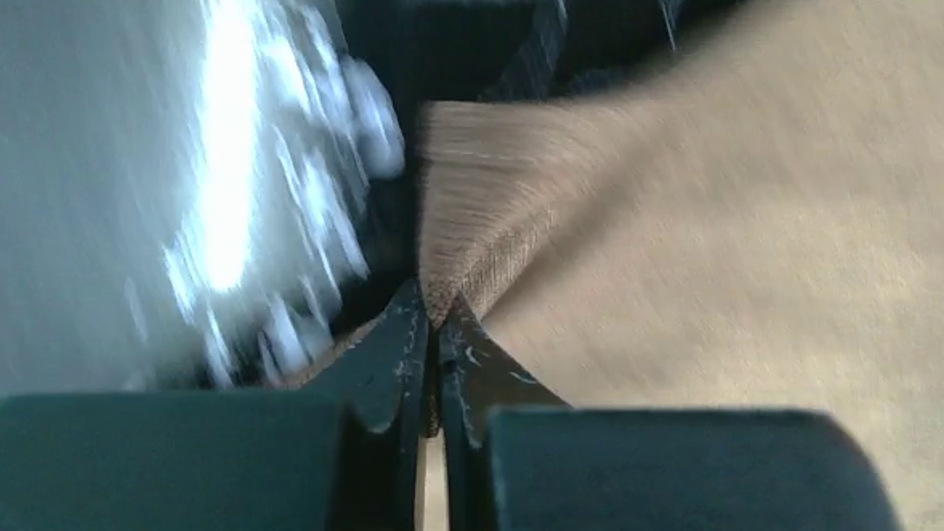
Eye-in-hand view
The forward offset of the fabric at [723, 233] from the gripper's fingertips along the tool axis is 0.8in.
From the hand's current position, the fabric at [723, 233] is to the right.
